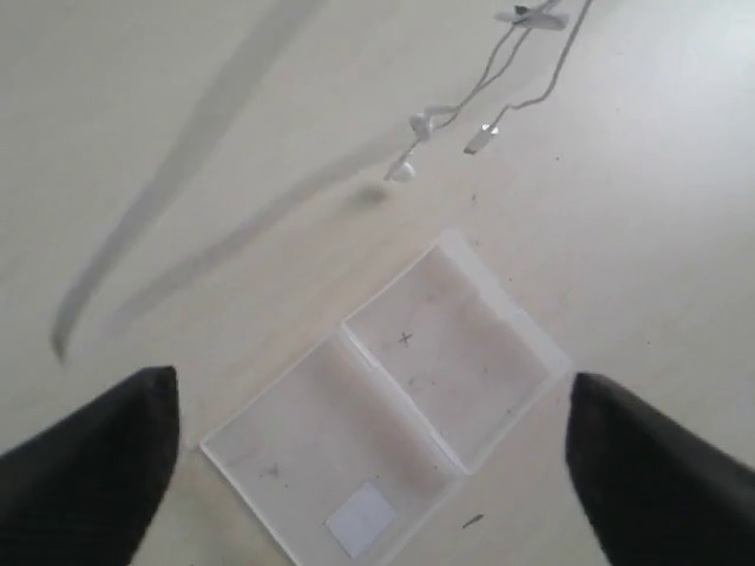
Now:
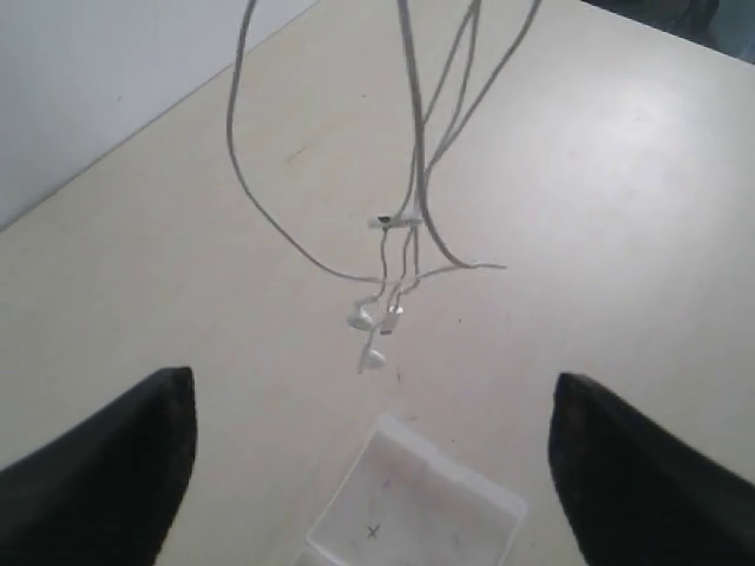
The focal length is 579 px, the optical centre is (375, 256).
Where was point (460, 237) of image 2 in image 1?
[589, 66]
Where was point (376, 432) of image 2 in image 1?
[436, 246]
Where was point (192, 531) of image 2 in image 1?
[226, 278]
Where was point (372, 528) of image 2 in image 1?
[405, 335]
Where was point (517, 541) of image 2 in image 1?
[544, 393]
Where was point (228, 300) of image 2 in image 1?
[311, 50]
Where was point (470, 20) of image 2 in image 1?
out of view
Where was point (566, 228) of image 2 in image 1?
[709, 95]
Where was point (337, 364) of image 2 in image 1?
[413, 163]
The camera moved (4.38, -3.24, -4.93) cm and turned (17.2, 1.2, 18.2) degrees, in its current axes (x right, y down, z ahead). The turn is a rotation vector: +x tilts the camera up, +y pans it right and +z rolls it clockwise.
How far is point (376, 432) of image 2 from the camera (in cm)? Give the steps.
Match in image 1: (436, 246)
Lens distortion: small
Without the rotation = (436, 246) rotated by (-17.2, -1.2, -18.2) degrees = (448, 403)
Disparity in x = 448 - 376 = 72 px
Pixels from centre = 448 - 375 = 73 px
Depth = (focal length * move right - pixels from centre * move ahead) / disparity = (579 * 4.38 - 73 * (-4.93)) / 72 = (2536.02 - (-359.89)) / 72 = 2895.91 / 72 = 40.2 cm
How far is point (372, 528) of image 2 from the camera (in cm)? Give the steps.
Match in image 1: (405, 335)
Lens distortion: small
Without the rotation = (405, 335) rotated by (-17.2, -1.2, -18.2) degrees = (449, 509)
Disparity in x = 449 - 372 = 77 px
Pixels from centre = 449 - 375 = 74 px
Depth = (focal length * move right - pixels from centre * move ahead) / disparity = (579 * 4.38 - 74 * (-4.93)) / 77 = (2536.02 - (-364.82)) / 77 = 2900.84 / 77 = 37.7 cm
